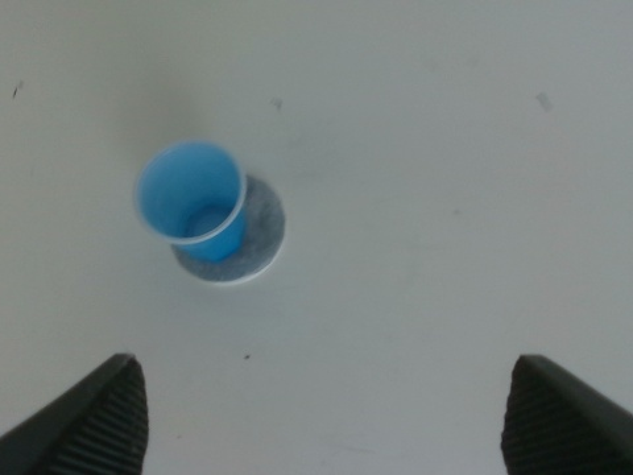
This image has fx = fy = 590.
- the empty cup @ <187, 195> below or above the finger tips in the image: above
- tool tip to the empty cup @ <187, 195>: 32.5 centimetres
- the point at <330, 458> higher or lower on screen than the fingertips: lower
